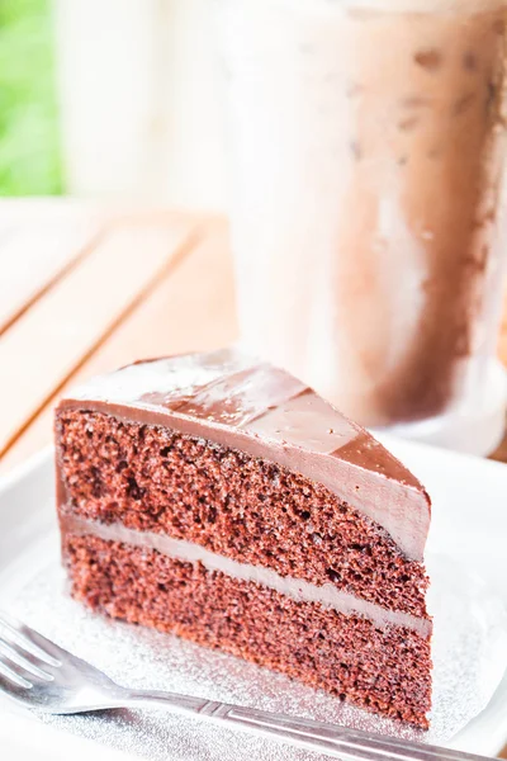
1. From the image, estimate how long the chocolate cake slice really is.
1) 2.0 in 2) 8.8 in 3) 0.9 in 4) 4.2 in
4
2. Quick check: width of the chocolate cake slice?
1) 5.0 in 2) 9.6 in 3) 2.6 in 4) 1.3 in
3
3. Depth to the cream filling layer at pixel (249,573), please.
1) 14.6 in 2) 43.0 in 3) 25.0 in
1
4. Compute the depth of the chocolate cake slice in camera coordinates.
1) 27.2 in 2) 14.3 in 3) 3.9 in 4) 7.5 in
2
5. Estimate the distance between the camera and the chocolate frosting.
1) 13.9 in 2) 7.2 in
1
